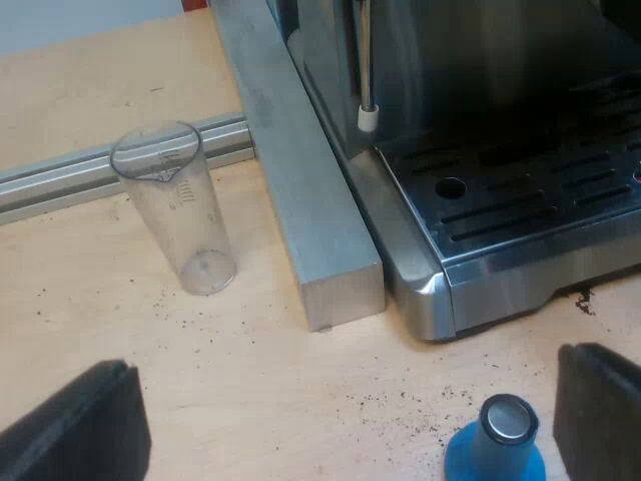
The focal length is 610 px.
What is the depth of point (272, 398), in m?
0.367
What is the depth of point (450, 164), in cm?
39.9
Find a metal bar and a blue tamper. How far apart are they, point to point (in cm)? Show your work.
Metal bar: at (300, 190), depth ≈ 40.5 cm
Blue tamper: at (498, 446), depth ≈ 26.7 cm
Gap across the image ≈ 15.7 cm
Depth gap = 40.5 - 26.7 = 13.8 cm
Total distance = √(gap across the image² + depth gap²) = √(15.7² + 13.8²) = 20.9 cm
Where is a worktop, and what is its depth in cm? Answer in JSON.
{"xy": [250, 401], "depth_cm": 36.7}
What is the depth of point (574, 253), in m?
0.351
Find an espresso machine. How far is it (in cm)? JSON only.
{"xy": [521, 200], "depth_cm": 37.3}
